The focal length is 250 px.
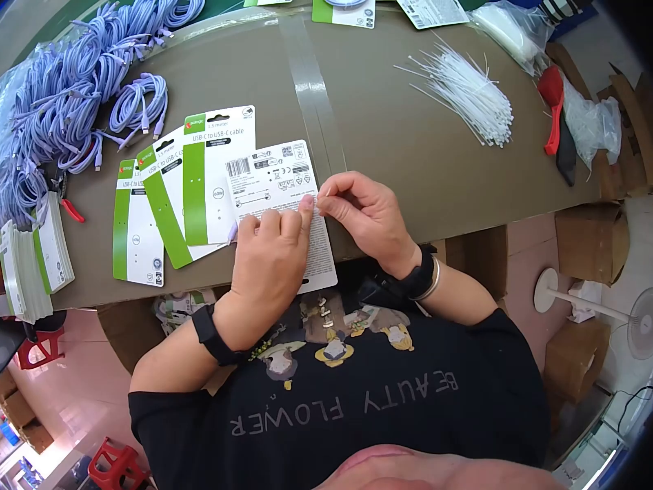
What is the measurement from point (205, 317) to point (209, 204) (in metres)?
0.144

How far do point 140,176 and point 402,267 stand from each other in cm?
36.2

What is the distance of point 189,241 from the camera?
28.5 cm

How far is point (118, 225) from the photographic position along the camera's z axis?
270mm

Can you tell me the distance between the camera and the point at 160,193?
275 mm

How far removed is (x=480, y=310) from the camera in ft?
0.931

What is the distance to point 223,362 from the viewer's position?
224mm

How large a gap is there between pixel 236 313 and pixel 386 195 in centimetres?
18.3

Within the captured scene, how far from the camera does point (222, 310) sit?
221 millimetres

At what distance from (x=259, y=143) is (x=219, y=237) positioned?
0.424 ft

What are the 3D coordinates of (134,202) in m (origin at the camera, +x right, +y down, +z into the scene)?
(-0.267, -0.061, 0.271)

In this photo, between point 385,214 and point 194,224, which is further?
point 194,224

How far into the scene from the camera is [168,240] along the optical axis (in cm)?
28.0

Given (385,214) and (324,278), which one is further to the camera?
(324,278)

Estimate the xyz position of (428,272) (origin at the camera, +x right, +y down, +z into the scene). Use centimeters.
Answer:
(11.7, 3.1, 26.9)

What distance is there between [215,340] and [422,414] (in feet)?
0.668

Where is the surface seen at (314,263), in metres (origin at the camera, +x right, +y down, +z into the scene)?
(-0.014, 0.021, 0.299)

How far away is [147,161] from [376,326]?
35.8cm

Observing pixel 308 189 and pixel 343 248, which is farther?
pixel 343 248

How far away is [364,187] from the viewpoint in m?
0.233

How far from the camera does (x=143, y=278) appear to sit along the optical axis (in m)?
0.280
